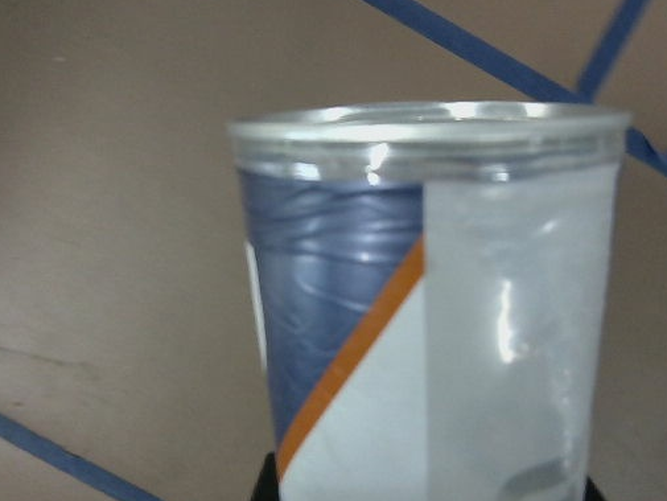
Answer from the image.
The nearer to the camera, of pixel <572, 73> and pixel <404, 272>, is pixel <404, 272>.
Pixel <188, 224> lies at a distance from pixel <227, 451> of about 10.2 centimetres.
The estimated depth of pixel <283, 24> from the camera is 26.0 centimetres.
